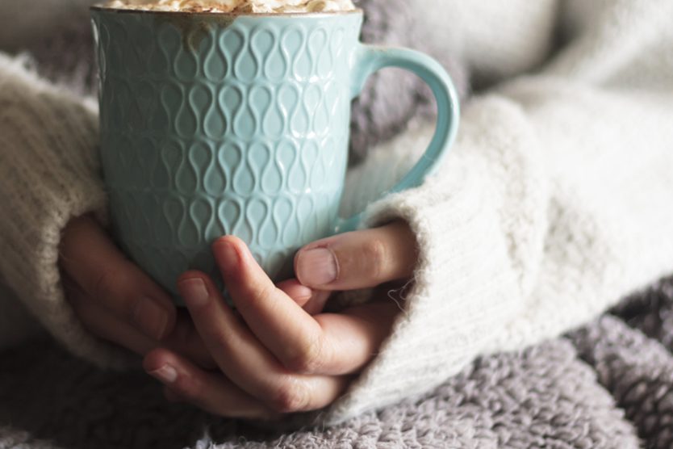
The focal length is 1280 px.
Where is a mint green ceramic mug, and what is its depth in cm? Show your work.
Position in the image: (236, 131)
Opposite edges: (104, 161), (449, 78)
Span in pixels = √((449 - 104)² + (161 - 78)²) = 355 px
Actual span ≈ 11.6 cm
Distance from the camera = focal length × actual span / span in pixels = 1280 × 11.6 / 355 = 41.8 cm
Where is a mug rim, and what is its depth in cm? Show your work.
Position in the image: (221, 13)
Opposite edges: (89, 9), (361, 13)
Span in pixels = √((361 - 89)² + (13 - 9)²) = 272 px
Actual span ≈ 8.4 cm
Distance from the camera = focal length × actual span / span in pixels = 1280 × 8.4 / 272 = 39.5 cm
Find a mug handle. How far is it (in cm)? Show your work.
Position in the image: (442, 105)
Opposite edges: (409, 49), (409, 186)
Span in pixels = 186 - 49 = 137 px
Actual span ≈ 4.6 cm
Distance from the camera = focal length × actual span / span in pixels = 1280 × 4.6 / 137 = 43.0 cm
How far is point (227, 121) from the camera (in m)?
0.41
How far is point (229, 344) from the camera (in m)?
0.43
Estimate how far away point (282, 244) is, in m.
0.43
